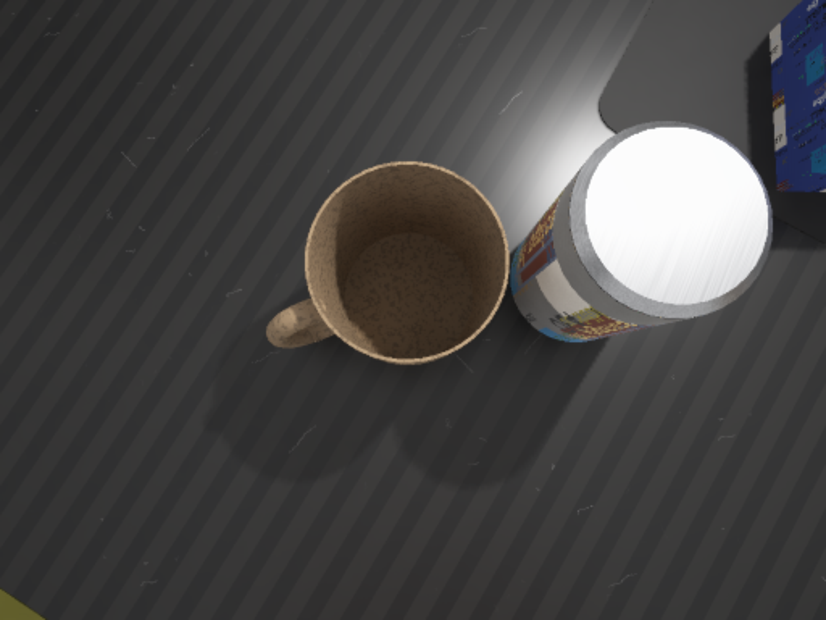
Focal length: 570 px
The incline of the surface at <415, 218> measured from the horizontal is 87 deg.
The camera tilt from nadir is 7 deg.
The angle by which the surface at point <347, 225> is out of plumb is 1 deg.
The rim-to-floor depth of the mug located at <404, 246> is 9 centimetres.
